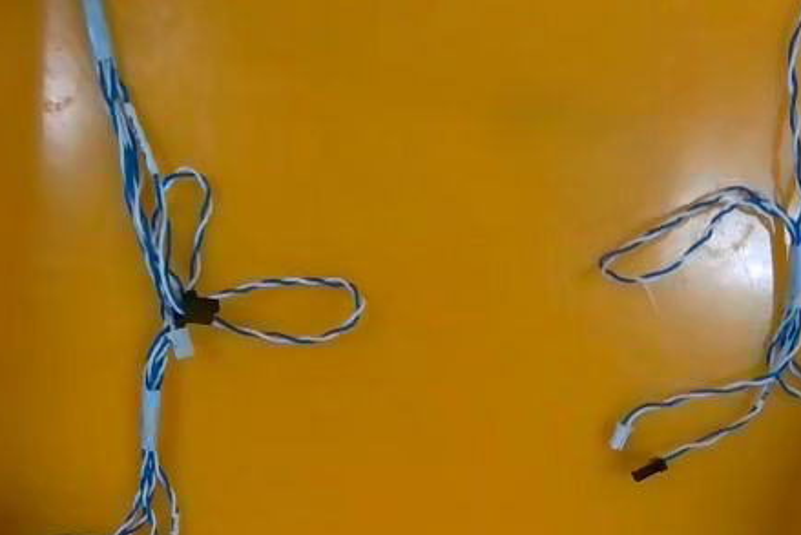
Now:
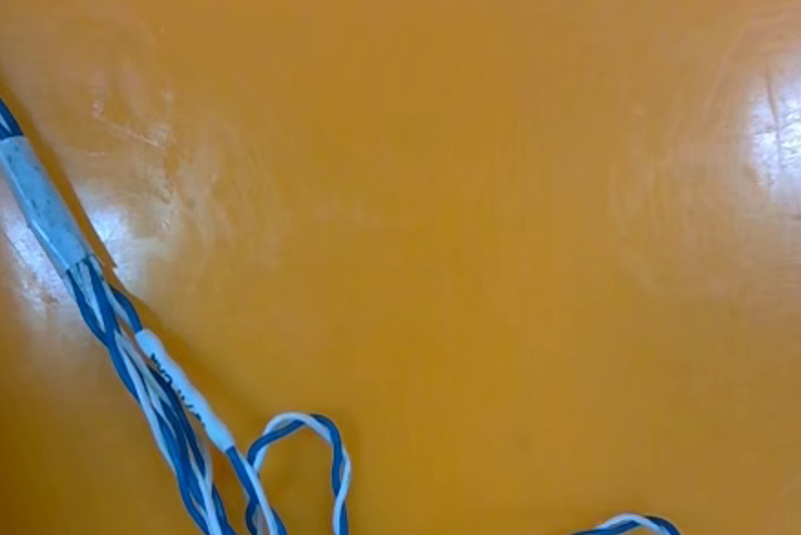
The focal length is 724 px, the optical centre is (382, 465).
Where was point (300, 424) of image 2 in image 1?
[192, 175]
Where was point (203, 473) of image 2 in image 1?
[138, 184]
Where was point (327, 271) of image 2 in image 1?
[227, 107]
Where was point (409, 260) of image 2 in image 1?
[267, 116]
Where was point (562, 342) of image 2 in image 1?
[329, 180]
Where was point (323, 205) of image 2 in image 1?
[234, 75]
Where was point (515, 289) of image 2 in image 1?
[313, 147]
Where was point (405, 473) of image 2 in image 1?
[238, 221]
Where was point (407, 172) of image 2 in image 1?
[278, 74]
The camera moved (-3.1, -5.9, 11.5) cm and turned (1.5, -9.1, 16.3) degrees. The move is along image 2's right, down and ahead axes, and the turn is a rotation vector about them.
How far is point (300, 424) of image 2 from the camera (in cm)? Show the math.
Same point in image 1: (192, 175)
Lens distortion: small
Corrected for the turn = (192, 175) rotated by (-1.5, 9.1, -16.3) degrees = (244, 252)
Disparity in y = 252 - 424 = -172 px
Pixels from centre = 252 - 465 = -213 px
Depth = (focal length · move down - pixels from centre · move ahead) / disparity = (724 · (-5.9) - (-213) · 11.5) / (-172) = (-4271.6 - (-2449.5)) / (-172) = -1822.1 / (-172) = 10.6 cm
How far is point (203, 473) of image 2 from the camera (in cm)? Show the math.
Same point in image 1: (138, 184)
Lens distortion: small
Corrected for the turn = (138, 184) rotated by (-1.5, 9.1, -16.3) degrees = (199, 277)
Disparity in y = 277 - 473 = -196 px
Pixels from centre = 277 - 465 = -188 px
Depth = (focal length · move down - pixels from centre · move ahead) / disparity = (724 · (-5.9) - (-188) · 11.5) / (-196) = (-4271.6 - (-2162)) / (-196) = -2109.6 / (-196) = 10.8 cm
